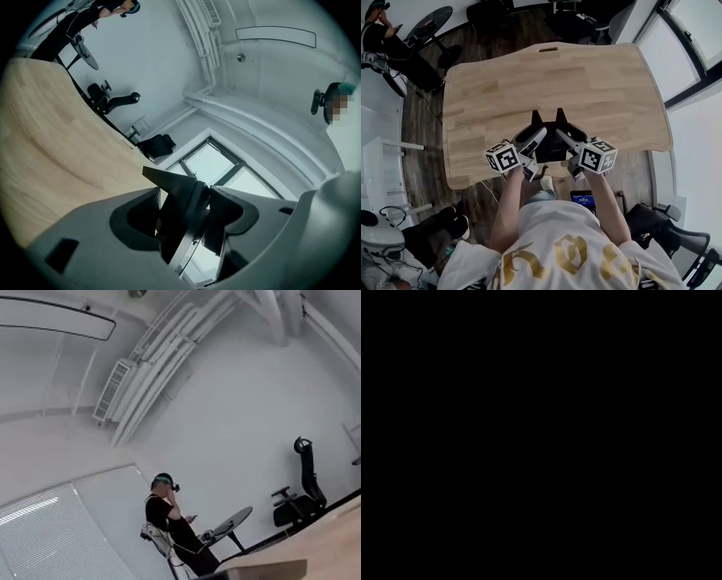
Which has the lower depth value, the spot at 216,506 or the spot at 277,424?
spot at 277,424
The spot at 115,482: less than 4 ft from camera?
no
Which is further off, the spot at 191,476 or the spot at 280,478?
spot at 191,476
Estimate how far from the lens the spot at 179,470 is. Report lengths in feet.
9.3
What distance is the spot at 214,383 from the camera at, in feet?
8.3
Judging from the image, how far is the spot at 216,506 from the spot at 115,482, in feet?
5.1
